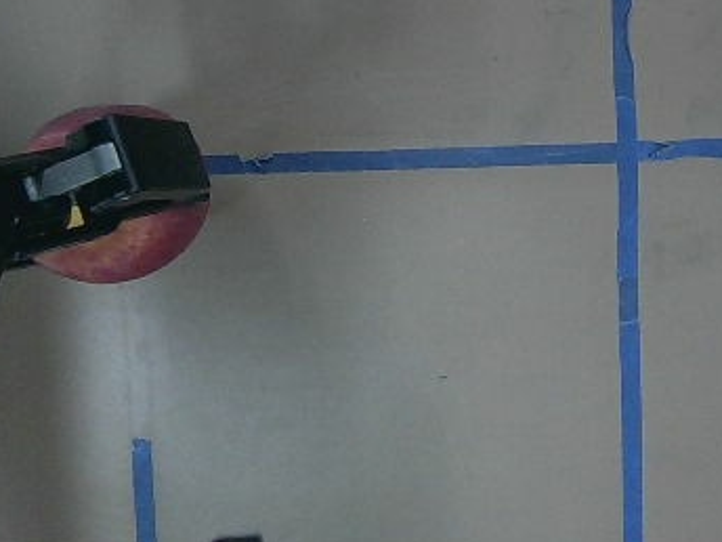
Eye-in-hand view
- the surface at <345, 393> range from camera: 0.498 metres
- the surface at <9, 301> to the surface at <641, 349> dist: 0.315 metres
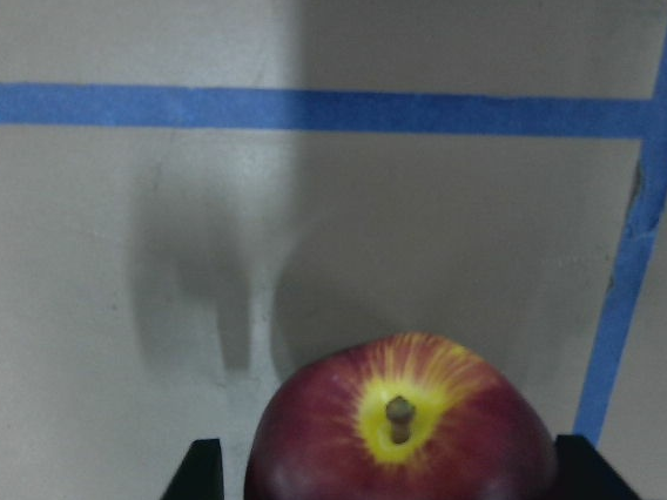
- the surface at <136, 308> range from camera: 0.159 metres
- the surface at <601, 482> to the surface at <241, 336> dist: 0.101 metres
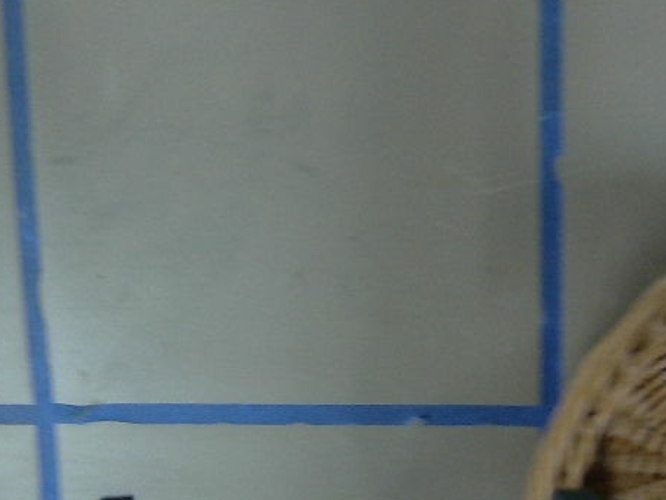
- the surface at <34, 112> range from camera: 0.307 metres
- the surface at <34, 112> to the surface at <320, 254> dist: 0.147 metres
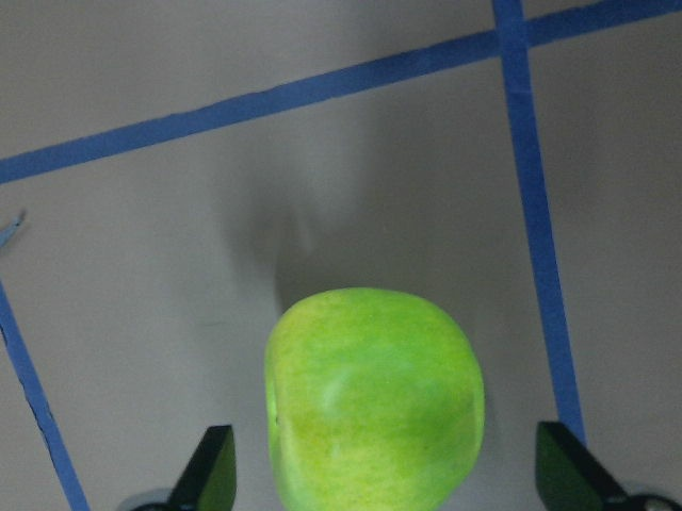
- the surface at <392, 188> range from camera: 0.201 metres
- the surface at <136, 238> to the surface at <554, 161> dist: 0.176 metres
